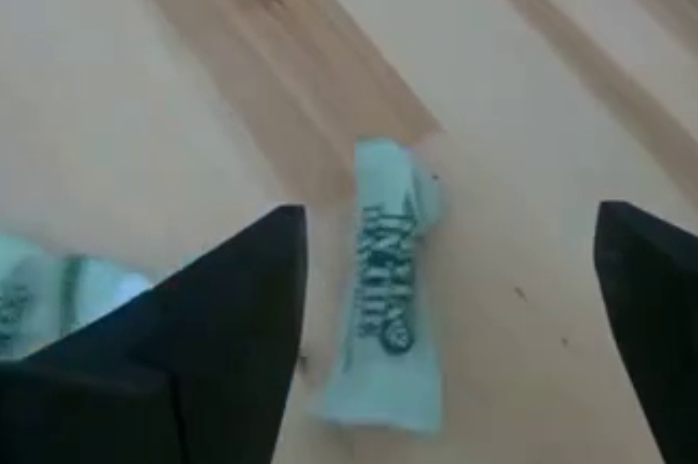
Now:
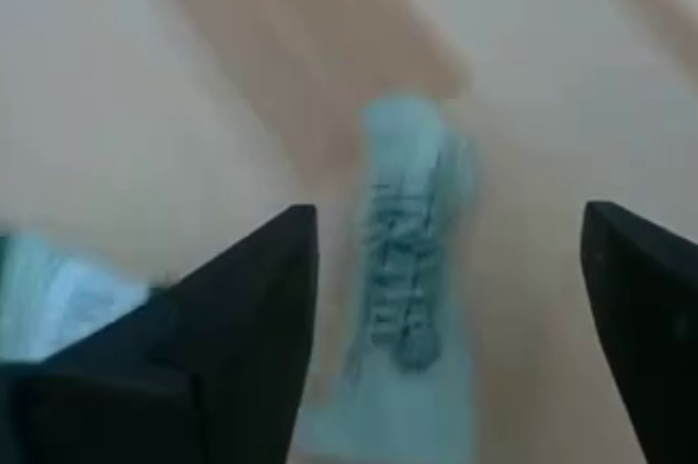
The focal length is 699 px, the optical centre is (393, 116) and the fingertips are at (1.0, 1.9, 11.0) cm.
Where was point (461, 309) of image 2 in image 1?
[432, 305]
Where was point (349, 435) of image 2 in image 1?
[343, 405]
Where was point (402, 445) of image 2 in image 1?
[388, 413]
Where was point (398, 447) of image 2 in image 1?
[384, 414]
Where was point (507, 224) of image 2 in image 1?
[470, 239]
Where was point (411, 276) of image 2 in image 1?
[392, 278]
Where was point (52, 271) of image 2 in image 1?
[116, 283]
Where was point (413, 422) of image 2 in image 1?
[396, 393]
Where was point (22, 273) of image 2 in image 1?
[92, 285]
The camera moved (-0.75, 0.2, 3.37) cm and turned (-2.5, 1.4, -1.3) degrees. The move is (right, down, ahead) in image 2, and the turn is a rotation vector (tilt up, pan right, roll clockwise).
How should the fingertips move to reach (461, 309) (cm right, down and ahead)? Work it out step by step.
Match in image 1: (432, 305)
Lens distortion: small
Corrected for the turn = (432, 305) rotated by (2.5, -1.4, 1.3) degrees = (411, 273)
Disparity in x = 411 - 461 = -50 px
Pixels from centre = 411 - 393 = 18 px
Depth = (focal length * move right - pixels from centre * move ahead) / disparity = (699 * (-0.75) - 18 * 3.37) / (-50) = (-524.25 - 60.66) / (-50) = -584.91 / (-50) = 11.7 cm
Right of the camera = (x - centre x) * depth / focal length = (461 - 393) * 11.7 / 699 = 1.1 cm
Down from the camera = (y - centre y) * depth / focal length = (309 - 116) * 11.7 / 699 = 3.2 cm
From the fingertips = (right, down, depth) - fingertips = (1.1, 3.2, 11.7) - (1.0, 1.9, 11.0) = (0.1, 1.3, 0.7) cm
If I closed now, would that point be between the fingertips? maybe
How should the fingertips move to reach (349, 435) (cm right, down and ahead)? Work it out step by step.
Match in image 1: (343, 405)
Lens distortion: small
Corrected for the turn = (343, 405) rotated by (2.5, -1.4, 1.3) degrees = (321, 369)
Disparity in y = 369 - 435 = -66 px
Pixels from centre = 369 - 116 = 253 px
Depth = (focal length * move down - pixels from centre * move ahead) / disparity = (699 * 0.2 - 253 * 3.37) / (-66) = (139.8 - 852.61) / (-66) = -712.81 / (-66) = 10.8 cm
Right of the camera = (x - centre x) * depth / focal length = (349 - 393) * 10.8 / 699 = -0.7 cm
Down from the camera = (y - centre y) * depth / focal length = (435 - 116) * 10.8 / 699 = 4.9 cm
From the fingertips = (right, down, depth) - fingertips = (-0.7, 4.9, 10.8) - (1.0, 1.9, 11.0) = (-1.7, 3.0, -0.2) cm
If I closed now, would that point be between the fingertips? no
